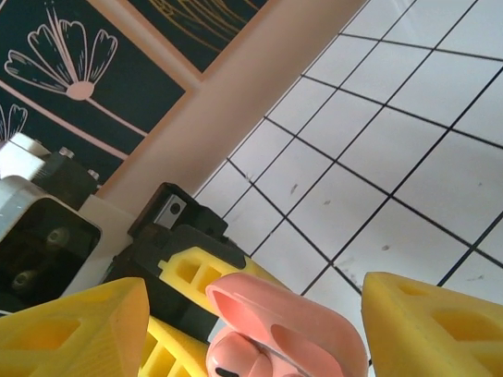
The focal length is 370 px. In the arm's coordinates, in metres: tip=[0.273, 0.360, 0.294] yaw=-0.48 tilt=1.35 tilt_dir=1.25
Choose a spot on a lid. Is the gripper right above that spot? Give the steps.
Lid: pixel (300, 322)
Where the gripper would land: (285, 315)
Error right in the picture ≈ 0.005 m
Error up in the picture ≈ -0.003 m
Picture right, in the arm's axes = (cos(yaw), sin(yaw)) = (cos(-0.48), sin(-0.48)) = (0.887, -0.462)
Picture up, in the arm's axes = (-sin(yaw), cos(yaw)) = (0.462, 0.887)
Move = error right × picture right + error up × picture up = 0.005 × (0.887, -0.462) + (-0.003) × (0.462, 0.887) = (0.003, -0.005) m
New position = tip + move = (0.273, 0.360) + (0.003, -0.005) = (0.276, 0.355) m
Length of the move = √(0.003² + (-0.005)²) = 0.006 m
Lined up (within 0.02 m)? 0.006 < 0.02, so yes
